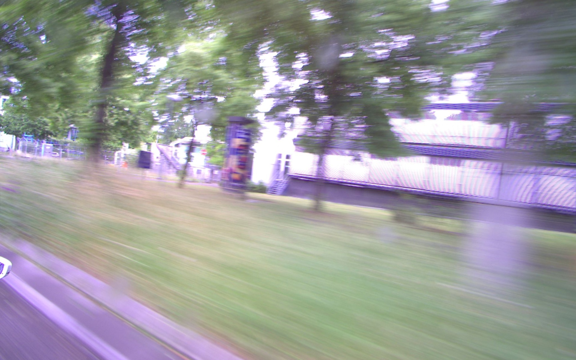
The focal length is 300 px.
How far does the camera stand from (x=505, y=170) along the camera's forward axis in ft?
11.3

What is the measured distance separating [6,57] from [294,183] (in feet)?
75.1

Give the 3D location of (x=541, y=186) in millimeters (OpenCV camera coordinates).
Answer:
(17889, -133, 20985)

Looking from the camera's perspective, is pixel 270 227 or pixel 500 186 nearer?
pixel 500 186

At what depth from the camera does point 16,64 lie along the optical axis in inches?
396

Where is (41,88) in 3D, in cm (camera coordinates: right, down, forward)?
(-893, -345, 1066)

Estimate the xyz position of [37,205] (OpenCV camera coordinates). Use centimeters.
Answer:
(-349, 24, 410)

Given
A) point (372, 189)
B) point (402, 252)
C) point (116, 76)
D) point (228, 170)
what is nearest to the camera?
point (116, 76)

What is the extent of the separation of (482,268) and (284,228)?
3138 mm

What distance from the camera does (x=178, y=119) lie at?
814 inches

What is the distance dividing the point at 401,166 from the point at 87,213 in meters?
24.8

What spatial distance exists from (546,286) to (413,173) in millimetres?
21165

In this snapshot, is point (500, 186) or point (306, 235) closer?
point (500, 186)

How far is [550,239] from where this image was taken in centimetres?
1557

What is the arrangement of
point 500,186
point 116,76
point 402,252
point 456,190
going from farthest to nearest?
point 456,190 > point 402,252 > point 116,76 > point 500,186

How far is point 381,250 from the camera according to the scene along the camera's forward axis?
504cm

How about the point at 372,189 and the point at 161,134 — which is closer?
the point at 161,134

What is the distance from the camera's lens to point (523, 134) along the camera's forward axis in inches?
133

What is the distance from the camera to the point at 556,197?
20.6 metres

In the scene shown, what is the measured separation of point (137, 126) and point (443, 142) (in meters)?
29.3

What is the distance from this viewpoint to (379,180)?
25975mm

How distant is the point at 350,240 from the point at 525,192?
3.08 m

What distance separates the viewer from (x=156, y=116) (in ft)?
60.3
